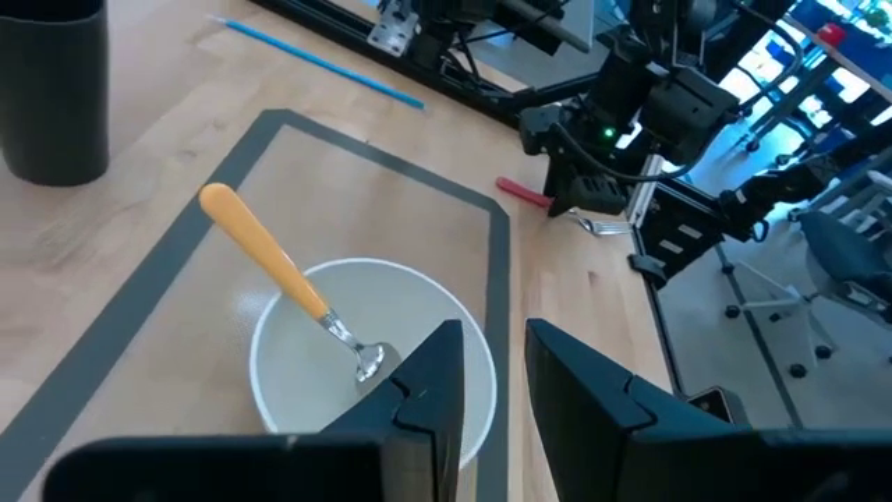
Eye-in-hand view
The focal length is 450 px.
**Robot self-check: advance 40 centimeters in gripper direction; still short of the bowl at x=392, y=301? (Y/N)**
N.

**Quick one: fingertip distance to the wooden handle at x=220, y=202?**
I estimate 18.7 centimeters.

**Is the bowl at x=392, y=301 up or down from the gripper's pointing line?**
Go down.

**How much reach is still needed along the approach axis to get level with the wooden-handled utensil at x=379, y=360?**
16.5 centimeters or so.

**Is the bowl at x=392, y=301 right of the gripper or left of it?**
For the bowl at x=392, y=301, it's left.

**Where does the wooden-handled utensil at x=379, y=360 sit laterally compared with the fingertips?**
From here, 5.8 centimeters to the left.

